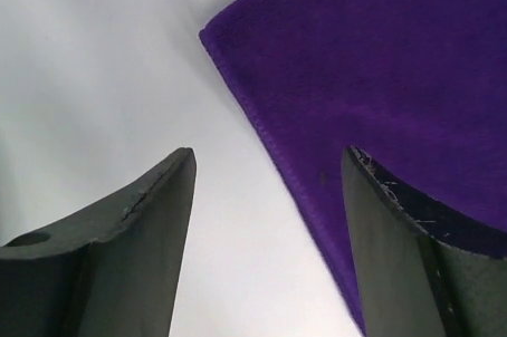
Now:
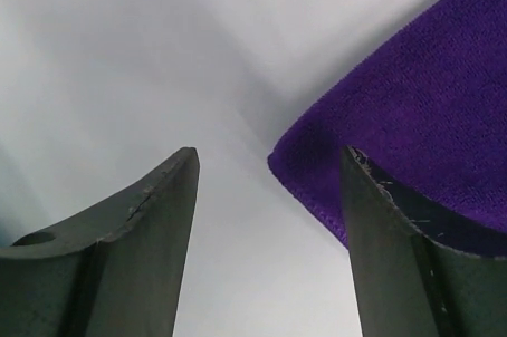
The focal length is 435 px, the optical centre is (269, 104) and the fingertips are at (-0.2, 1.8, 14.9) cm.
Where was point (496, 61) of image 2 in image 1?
out of view
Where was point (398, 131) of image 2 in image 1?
[314, 29]
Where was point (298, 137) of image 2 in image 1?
[227, 22]
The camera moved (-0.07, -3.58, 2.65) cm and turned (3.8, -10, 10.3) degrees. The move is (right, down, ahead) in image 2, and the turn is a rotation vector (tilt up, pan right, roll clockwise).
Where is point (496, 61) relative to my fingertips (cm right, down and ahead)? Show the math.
Match in image 1: out of view, so can't triangulate
Depth by eye ≈ 14.9 cm
Right of the camera = (x - centre x) · depth / focal length = (496 - 269) · 14.9 / 435 = 7.8 cm
Down from the camera = (y - centre y) · depth / focal length = (61 - 104) · 14.9 / 435 = -1.5 cm
Offset = (right, down, depth) - fingertips = (7.8, -1.5, 14.9) - (-0.2, 1.8, 14.9) = (8.0, -3.3, 0.0) cm
Between the fingers? no
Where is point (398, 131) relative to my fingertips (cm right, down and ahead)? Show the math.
Match in image 1: (314, 29)
Lens distortion: small
Without the rotation = (314, 29) rotated by (-3.8, 10, -10.3) degrees = (380, 43)
Disparity in y = 43 - 131 = -88 px
Pixels from centre = 43 - 104 = -61 px
Depth = (focal length · move down - pixels from centre · move ahead) / disparity = (435 · (-3.58) - (-61) · 2.65) / (-88) = (-1557.3 - (-161.65)) / (-88) = -1395.65 / (-88) = 15.9 cm
Right of the camera = (x - centre x) · depth / focal length = (398 - 269) · 15.9 / 435 = 4.7 cm
Down from the camera = (y - centre y) · depth / focal length = (131 - 104) · 15.9 / 435 = 1.0 cm
Offset = (right, down, depth) - fingertips = (4.7, 1.0, 15.9) - (-0.2, 1.8, 14.9) = (4.9, -0.8, 1.0) cm
Between the fingers? maybe
